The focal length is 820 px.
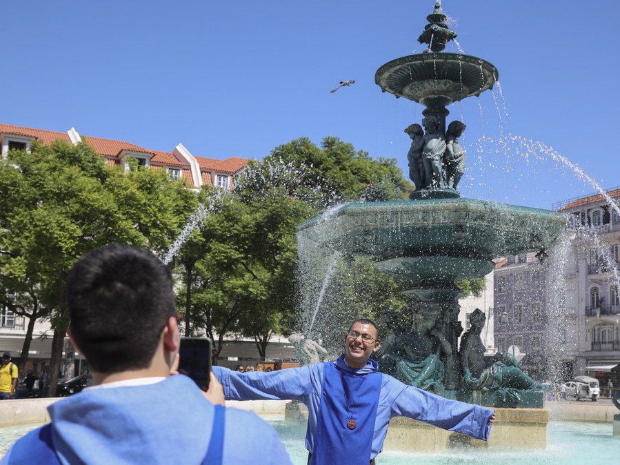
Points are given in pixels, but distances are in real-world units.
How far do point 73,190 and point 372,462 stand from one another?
87.2ft

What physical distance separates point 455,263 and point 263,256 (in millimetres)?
20879

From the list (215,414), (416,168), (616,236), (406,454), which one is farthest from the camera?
(616,236)

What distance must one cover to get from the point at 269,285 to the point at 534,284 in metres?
32.7

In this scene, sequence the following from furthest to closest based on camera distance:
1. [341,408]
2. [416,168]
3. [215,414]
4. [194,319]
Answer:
1. [194,319]
2. [416,168]
3. [341,408]
4. [215,414]

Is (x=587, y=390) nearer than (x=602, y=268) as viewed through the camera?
Yes

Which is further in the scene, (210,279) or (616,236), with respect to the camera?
(616,236)

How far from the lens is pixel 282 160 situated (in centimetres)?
3354

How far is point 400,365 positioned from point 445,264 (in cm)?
173

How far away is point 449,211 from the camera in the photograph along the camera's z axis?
394 inches

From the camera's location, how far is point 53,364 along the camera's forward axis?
1103 inches

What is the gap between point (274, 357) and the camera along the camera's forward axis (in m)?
53.4

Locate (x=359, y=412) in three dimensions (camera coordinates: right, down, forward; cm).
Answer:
(24, 86, 390)

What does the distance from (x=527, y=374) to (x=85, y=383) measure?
23768mm

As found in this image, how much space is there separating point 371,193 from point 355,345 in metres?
28.8

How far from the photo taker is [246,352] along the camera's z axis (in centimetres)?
5202

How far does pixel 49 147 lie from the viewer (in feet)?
104

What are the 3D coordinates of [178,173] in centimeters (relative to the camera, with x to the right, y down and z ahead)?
(-863, -389, 5451)

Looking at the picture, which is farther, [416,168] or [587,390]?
[587,390]

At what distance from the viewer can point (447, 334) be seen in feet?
36.2

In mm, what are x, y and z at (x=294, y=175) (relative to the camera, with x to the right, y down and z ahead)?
(-639, -2314, 33357)

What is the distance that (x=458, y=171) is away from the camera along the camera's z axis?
11.5 meters

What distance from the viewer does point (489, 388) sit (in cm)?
1023
